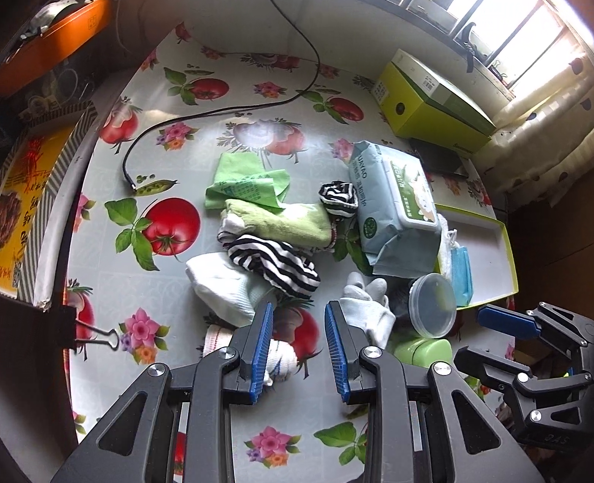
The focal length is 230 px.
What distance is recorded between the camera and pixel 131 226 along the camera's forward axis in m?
0.214

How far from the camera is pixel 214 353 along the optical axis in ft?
0.251

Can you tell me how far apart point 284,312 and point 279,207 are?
0.106 meters

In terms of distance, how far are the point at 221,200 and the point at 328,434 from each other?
28.6 centimetres

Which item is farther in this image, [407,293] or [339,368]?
[407,293]

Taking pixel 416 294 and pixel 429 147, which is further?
pixel 429 147

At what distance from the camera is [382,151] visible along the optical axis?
0.265 metres

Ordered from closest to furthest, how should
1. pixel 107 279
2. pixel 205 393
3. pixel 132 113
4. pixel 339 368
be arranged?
pixel 205 393
pixel 339 368
pixel 107 279
pixel 132 113

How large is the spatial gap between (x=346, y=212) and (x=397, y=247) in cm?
6.8

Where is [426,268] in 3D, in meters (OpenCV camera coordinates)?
(0.160, 0.032, 0.257)

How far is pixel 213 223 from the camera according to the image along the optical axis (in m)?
0.241

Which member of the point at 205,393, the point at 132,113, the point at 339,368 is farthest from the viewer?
the point at 132,113

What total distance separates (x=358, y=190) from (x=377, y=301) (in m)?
0.136

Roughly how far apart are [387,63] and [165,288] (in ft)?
1.941

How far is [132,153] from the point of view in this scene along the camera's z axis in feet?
0.782

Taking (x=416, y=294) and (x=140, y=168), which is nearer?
(x=416, y=294)

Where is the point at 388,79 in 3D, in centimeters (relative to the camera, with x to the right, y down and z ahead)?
(18.5, -32.9, 36.4)

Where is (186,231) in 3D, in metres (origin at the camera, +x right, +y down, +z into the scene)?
(-0.118, -0.011, 0.230)

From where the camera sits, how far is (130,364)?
0.168 m

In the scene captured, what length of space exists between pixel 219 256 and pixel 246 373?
140 mm

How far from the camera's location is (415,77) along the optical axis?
0.301 meters

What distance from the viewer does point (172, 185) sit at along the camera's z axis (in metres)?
0.242

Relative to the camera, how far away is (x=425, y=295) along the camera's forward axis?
21.0cm
